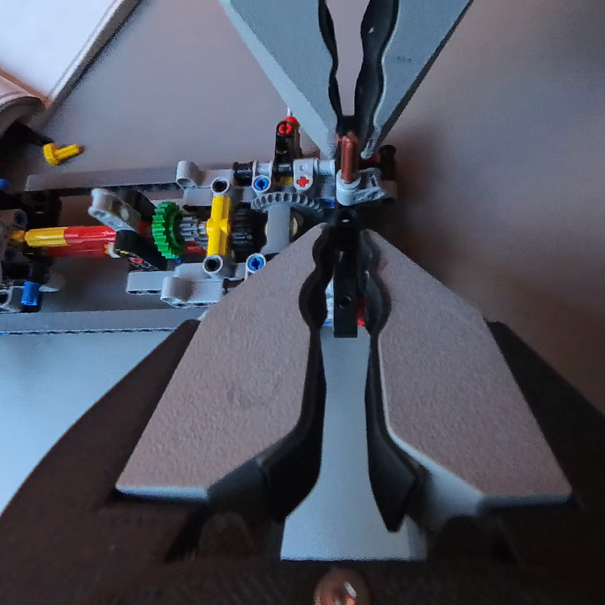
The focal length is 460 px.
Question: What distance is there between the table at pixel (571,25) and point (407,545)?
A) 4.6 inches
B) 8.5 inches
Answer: B) 8.5 inches

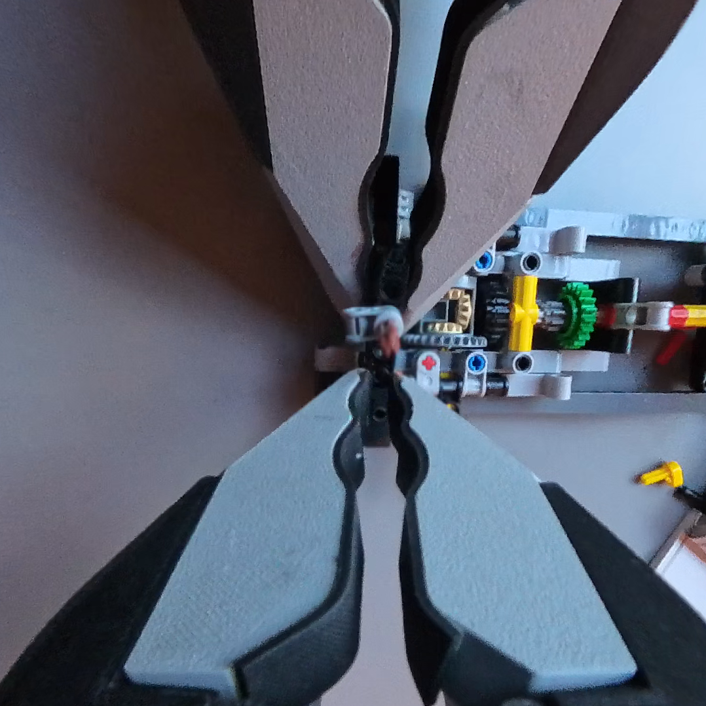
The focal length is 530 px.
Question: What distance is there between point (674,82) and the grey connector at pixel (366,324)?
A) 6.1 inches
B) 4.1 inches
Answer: A) 6.1 inches

